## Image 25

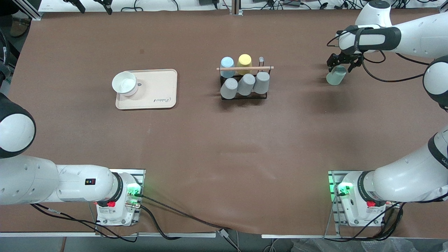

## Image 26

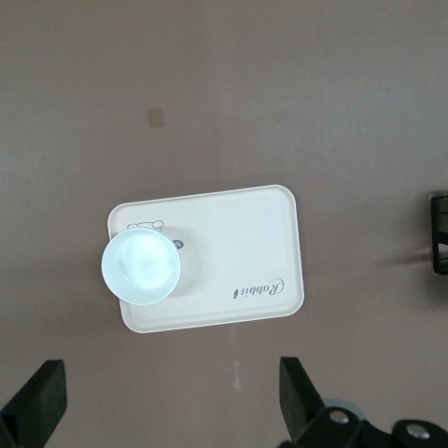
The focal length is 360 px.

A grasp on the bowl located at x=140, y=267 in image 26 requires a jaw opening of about 12.0 cm.
